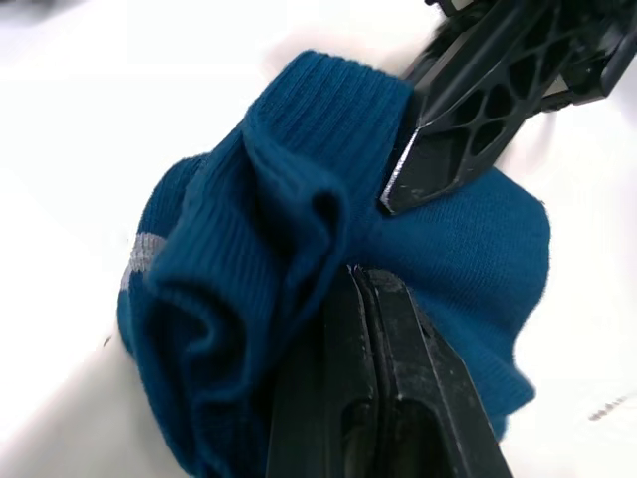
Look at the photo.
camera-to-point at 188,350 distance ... 6.6 cm
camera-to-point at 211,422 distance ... 6.8 cm
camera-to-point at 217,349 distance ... 6.4 cm
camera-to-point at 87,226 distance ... 11.2 cm
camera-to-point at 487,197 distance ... 10.3 cm
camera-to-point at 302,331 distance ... 6.7 cm
